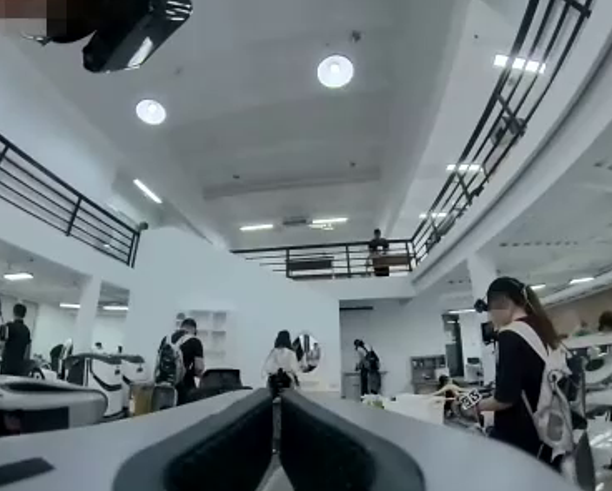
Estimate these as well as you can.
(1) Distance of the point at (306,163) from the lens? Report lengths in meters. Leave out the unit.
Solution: 6.21
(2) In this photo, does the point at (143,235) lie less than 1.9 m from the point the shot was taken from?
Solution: no
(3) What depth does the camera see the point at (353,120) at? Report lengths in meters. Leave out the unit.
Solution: 5.07
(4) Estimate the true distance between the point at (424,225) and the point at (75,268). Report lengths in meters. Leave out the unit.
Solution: 6.37
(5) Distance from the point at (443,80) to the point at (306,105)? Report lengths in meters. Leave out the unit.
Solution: 2.53
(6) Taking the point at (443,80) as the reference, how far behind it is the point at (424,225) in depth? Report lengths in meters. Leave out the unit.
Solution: 1.75
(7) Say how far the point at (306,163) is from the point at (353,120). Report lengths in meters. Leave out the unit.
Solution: 1.62
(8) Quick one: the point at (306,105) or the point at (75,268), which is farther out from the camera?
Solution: point at (306,105)
